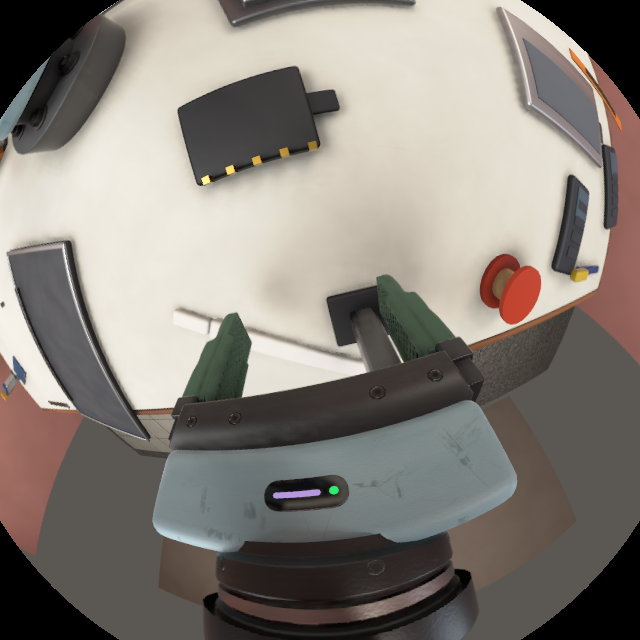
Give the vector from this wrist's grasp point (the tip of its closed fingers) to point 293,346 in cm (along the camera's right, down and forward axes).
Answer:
(-1.8, 3.1, 5.9)

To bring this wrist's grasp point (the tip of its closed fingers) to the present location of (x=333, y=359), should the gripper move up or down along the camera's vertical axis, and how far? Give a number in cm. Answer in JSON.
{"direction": "down", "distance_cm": 4.5}

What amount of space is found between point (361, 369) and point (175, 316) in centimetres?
19.5

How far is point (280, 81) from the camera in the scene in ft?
0.290

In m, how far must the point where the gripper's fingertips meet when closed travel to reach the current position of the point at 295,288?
0.043

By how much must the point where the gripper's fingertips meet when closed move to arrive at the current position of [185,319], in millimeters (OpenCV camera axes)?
(-118, 5, 33)

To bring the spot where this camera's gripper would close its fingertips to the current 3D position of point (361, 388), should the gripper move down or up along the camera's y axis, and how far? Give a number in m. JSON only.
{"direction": "down", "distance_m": 0.025}

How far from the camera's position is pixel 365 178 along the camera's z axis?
0.144 metres

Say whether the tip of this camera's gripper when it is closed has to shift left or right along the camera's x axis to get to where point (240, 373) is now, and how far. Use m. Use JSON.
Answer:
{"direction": "left", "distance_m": 0.041}

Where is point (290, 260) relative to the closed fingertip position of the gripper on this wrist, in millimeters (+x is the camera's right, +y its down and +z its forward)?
(-16, -41, 22)

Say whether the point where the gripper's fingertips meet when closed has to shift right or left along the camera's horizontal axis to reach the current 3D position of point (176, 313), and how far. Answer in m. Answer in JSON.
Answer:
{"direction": "left", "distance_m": 0.126}

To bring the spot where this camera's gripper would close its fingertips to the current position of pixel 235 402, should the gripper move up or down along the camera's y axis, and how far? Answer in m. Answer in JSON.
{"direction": "down", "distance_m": 0.033}

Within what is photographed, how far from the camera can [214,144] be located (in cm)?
10.9

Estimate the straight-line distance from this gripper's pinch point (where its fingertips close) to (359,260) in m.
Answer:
0.064

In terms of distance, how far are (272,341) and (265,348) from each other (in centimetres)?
1.1

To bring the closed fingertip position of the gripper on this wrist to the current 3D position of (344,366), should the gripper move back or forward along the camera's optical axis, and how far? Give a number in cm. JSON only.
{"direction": "forward", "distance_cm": 7.8}

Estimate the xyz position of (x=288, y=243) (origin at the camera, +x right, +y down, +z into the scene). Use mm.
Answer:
(-24, -59, 168)

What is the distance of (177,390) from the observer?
0.817 ft

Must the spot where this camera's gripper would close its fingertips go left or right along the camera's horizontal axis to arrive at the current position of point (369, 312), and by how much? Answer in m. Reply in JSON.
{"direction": "right", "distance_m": 0.049}
